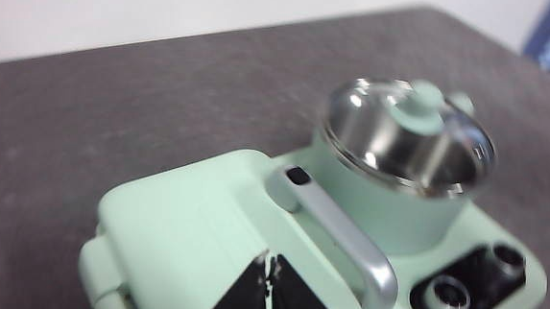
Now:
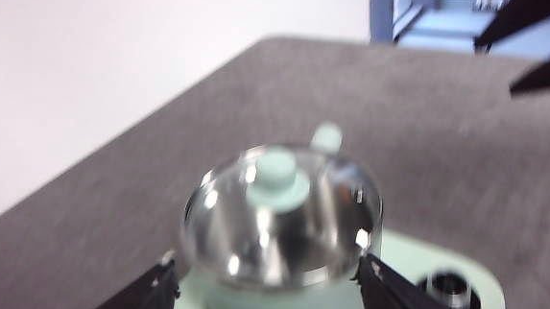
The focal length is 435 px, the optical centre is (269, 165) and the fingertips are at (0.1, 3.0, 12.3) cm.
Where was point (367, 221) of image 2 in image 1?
[468, 176]
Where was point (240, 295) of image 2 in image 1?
[351, 166]
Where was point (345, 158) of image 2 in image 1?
[476, 121]
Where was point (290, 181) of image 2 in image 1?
[429, 113]
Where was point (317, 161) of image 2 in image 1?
[450, 113]
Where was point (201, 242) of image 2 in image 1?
[333, 123]
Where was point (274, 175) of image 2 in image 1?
[420, 102]
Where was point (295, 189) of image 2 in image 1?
[428, 121]
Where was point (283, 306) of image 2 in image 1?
[379, 190]
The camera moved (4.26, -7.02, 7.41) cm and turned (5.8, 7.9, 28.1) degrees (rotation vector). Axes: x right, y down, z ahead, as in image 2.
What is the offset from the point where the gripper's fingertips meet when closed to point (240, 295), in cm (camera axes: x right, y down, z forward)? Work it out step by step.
In image 1: (351, 166)
Lens distortion: small
Without the rotation = (351, 166) rotated by (-5.8, -7.9, -28.1) degrees = (294, 184)
Disparity in y = 184 - 295 = -111 px
Pixels from centre = 184 - 165 = 19 px
Depth = (focal length × move down - pixels from centre × move ahead) / disparity = (435 × (-7.02) - 19 × 7.41) / (-111) = (-3053.7 - 140.79) / (-111) = -3194.49 / (-111) = 28.8 cm
Right of the camera = (x - centre x) × depth / focal length = (240 - 269) × 28.8 / 435 = -1.9 cm
Down from the camera = (y - centre y) × depth / focal length = (295 - 165) × 28.8 / 435 = 8.6 cm
From the fingertips = (right, down, depth) - fingertips = (-1.9, 8.6, 28.8) - (0.1, 3.0, 12.3) = (-2.0, 5.6, 16.5) cm
Between the fingers? no
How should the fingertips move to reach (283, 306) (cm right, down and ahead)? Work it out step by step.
In image 1: (379, 190)
Lens distortion: small
Without the rotation = (379, 190) rotated by (-5.8, -7.9, -28.1) degrees = (329, 192)
Disparity in y = 192 - 306 = -114 px
Pixels from centre = 192 - 165 = 27 px
Depth = (focal length × move down - pixels from centre × move ahead) / disparity = (435 × (-7.02) - 27 × 7.41) / (-114) = (-3053.7 - 200.07) / (-114) = -3253.77 / (-114) = 28.5 cm
Right of the camera = (x - centre x) × depth / focal length = (283 - 269) × 28.5 / 435 = 0.9 cm
Down from the camera = (y - centre y) × depth / focal length = (306 - 165) × 28.5 / 435 = 9.2 cm
From the fingertips = (right, down, depth) - fingertips = (0.9, 9.2, 28.5) - (0.1, 3.0, 12.3) = (0.8, 6.2, 16.2) cm
Between the fingers? no
